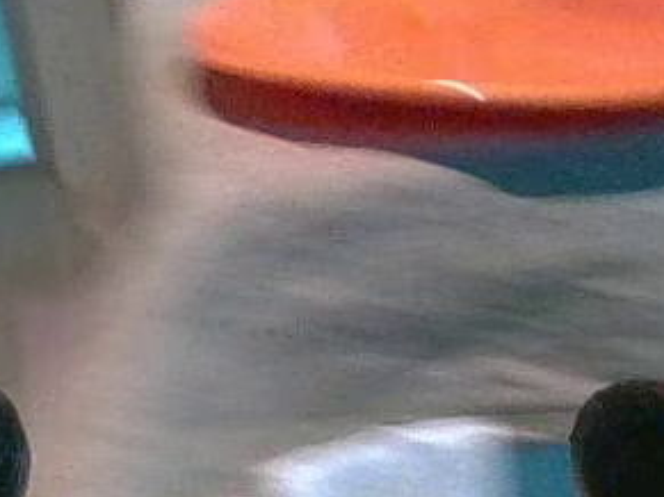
How far does point (281,418) lie from the point of view of this shot? Answer: about 25.9 centimetres
How far does point (247,466) lie from the point of view of this shot? Answer: about 25.5 centimetres
How far does point (448,147) lie from the point of view of this shot? Answer: about 25.0 centimetres
How far does point (320,124) lie from the point of view of this shot? Answer: about 25.5 centimetres
How far does point (265,142) lie from the point of view of this shot? Answer: about 25.1 centimetres
How far does point (596,197) lie from the point of view of this shot? Answer: about 26.1 centimetres
Say the depth of point (270,365). Answer: about 25.0 centimetres
